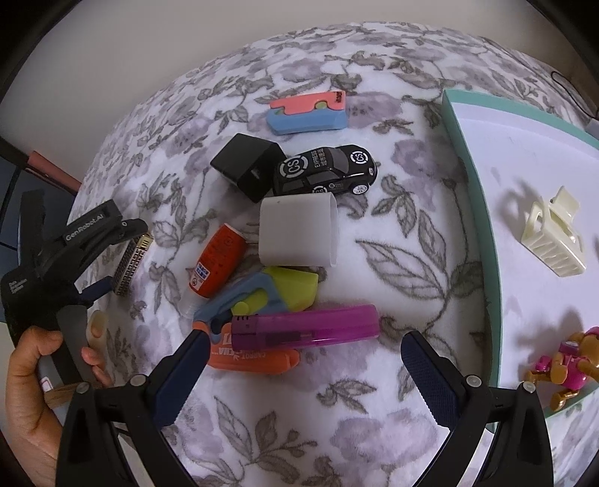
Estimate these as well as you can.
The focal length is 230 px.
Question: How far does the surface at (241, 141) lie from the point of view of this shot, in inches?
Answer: Roughly 6.3 in.

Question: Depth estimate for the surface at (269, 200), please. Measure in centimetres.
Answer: Roughly 13.3 cm.

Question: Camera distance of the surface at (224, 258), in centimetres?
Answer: Roughly 15.0 cm.

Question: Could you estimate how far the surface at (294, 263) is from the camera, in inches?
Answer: Roughly 5.1 in.

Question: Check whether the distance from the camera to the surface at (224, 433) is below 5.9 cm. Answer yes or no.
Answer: No.

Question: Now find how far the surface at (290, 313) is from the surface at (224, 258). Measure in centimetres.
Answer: Roughly 6.2 cm.

